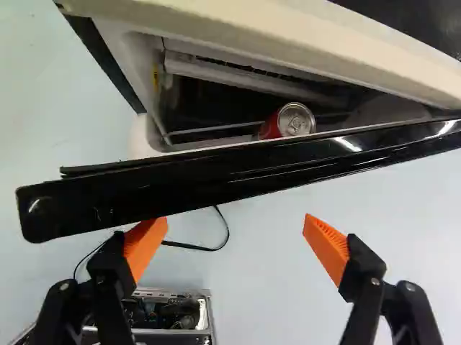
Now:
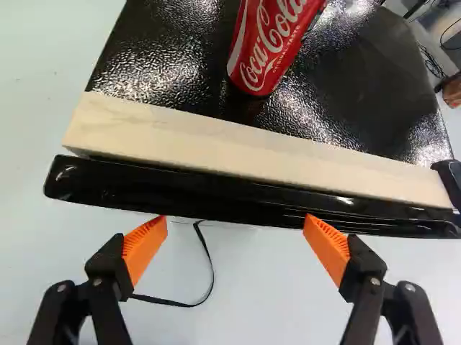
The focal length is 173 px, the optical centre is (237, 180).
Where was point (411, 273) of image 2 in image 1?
[409, 220]
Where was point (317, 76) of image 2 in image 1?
out of view
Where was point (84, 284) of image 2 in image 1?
on the gripper
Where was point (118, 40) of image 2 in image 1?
out of view
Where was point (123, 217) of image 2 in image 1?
hidden
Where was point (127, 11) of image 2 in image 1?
out of view
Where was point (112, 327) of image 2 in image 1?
on the gripper
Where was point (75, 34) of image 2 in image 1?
out of view
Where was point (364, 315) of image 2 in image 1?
on the gripper
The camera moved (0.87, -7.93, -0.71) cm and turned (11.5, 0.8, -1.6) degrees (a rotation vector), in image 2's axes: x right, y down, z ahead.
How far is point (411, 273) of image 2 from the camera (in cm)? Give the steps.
Match in image 1: (409, 220)
Lens distortion: too large to triangulate
Depth ~ 116.5 cm
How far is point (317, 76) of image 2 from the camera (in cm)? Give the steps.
Match in image 1: out of view, so can't triangulate
Depth ~ 23.6 cm
